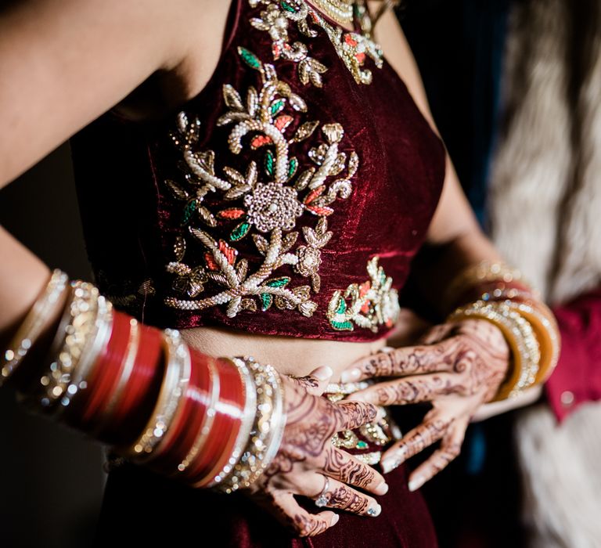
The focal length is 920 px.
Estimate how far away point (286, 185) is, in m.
0.54
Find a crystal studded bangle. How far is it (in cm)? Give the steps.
Position in the image: (260, 429)
Edge pixels: (244, 487), (272, 368)
Size in the image = √((272 − 244)² + (487 − 368)²) = 122 px
True size ≈ 6.6 cm
Distance from the camera = focal length × true size ÷ size in the image = 920 × 6.6 ÷ 122 = 49.8 cm
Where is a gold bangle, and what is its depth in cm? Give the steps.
Position in the image: (166, 396)
Edge pixels: (144, 460), (178, 332)
Size in the image = √((178 − 144)² + (460 − 332)²) = 132 px
True size ≈ 6.9 cm
Distance from the camera = focal length × true size ÷ size in the image = 920 × 6.9 ÷ 132 = 48.1 cm
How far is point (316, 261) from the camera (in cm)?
56.0
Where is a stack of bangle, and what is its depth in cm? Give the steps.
Position in the image: (150, 392)
Edge pixels: (21, 329), (275, 453)
Size in the image = √((275 − 21)² + (453 − 329)²) = 283 px
True size ≈ 14.7 cm
Distance from the camera = focal length × true size ÷ size in the image = 920 × 14.7 ÷ 283 = 47.8 cm
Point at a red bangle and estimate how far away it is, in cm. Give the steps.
Position in the image: (221, 425)
Edge pixels: (204, 484), (235, 367)
Size in the image = √((235 − 204)² + (484 − 367)²) = 121 px
True size ≈ 6.4 cm
Distance from the camera = focal length × true size ÷ size in the image = 920 × 6.4 ÷ 121 = 48.7 cm
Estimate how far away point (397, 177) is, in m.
0.61
